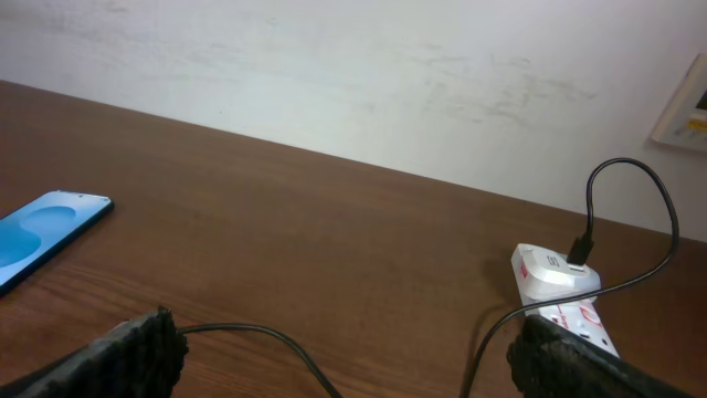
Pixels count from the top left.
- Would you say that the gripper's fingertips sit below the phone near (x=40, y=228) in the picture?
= yes
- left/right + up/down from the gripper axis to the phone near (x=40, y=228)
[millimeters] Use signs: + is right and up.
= (-307, -102)
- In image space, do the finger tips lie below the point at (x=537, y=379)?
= no
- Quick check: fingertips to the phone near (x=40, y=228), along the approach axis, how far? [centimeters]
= 23.2
